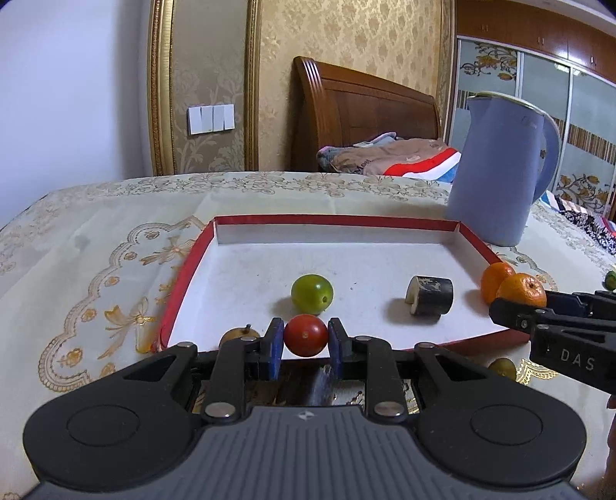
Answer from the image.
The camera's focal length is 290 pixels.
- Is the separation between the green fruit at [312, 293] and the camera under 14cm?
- No
